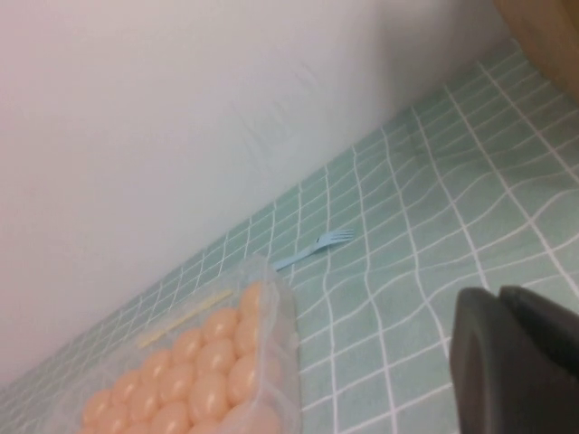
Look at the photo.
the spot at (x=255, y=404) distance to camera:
383 mm.
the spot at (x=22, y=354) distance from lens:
993 mm.
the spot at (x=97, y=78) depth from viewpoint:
700 mm.
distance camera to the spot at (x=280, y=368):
433 mm.
